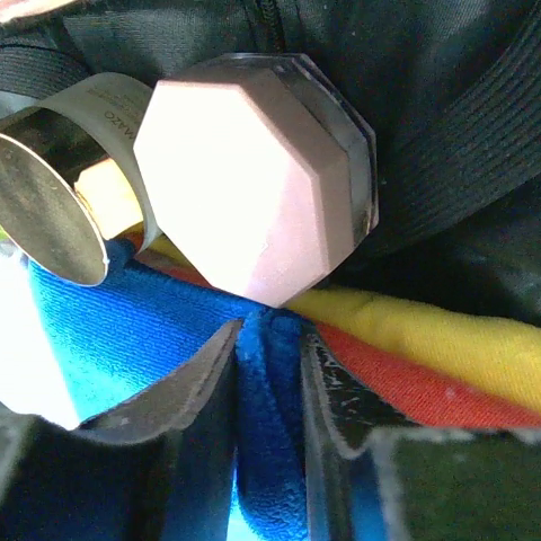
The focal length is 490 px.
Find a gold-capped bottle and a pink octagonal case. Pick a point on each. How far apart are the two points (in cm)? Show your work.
Gold-capped bottle: pixel (35, 203), depth ≈ 14.2 cm
Pink octagonal case: pixel (249, 170), depth ≈ 11.4 cm
Offset in the image plane ≈ 6.5 cm
Depth offset = 14.2 - 11.4 = 2.8 cm
Total distance = √(offset in the image plane² + depth offset²) = √(6.5² + 2.8²) = 7.1 cm
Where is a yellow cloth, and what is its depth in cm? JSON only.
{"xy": [537, 372], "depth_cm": 13.9}
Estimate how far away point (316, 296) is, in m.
0.173
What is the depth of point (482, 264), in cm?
15.0
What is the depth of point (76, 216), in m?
0.136
